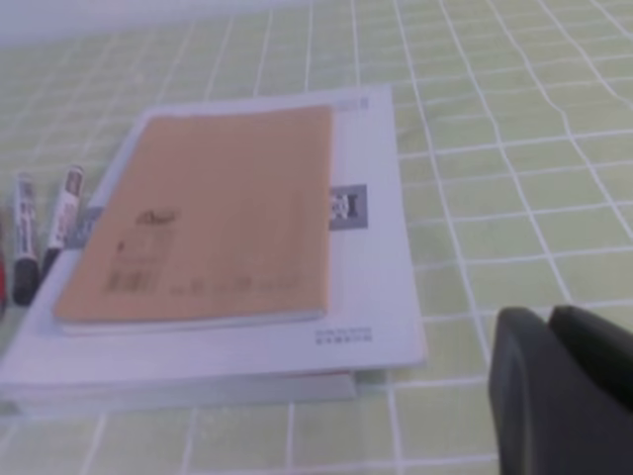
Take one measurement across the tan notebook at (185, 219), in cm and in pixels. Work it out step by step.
Actual size ≈ 14.1 cm
Endpoints: (95, 225), (329, 212)
Size in the image = √((329 - 95)² + (225 - 212)²) = 234 px
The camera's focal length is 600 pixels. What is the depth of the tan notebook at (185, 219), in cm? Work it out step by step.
Depth = focal length · actual size / size in the image = 600 · 14.1 / 234 = 36.2 cm
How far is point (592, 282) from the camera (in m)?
0.307
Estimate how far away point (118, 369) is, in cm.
28.8
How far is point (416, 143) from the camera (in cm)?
43.4
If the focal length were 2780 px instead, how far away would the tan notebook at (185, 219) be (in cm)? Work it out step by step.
Depth = focal length · actual size / size in the image = 2780 · 14.1 / 234 = 167.5 cm
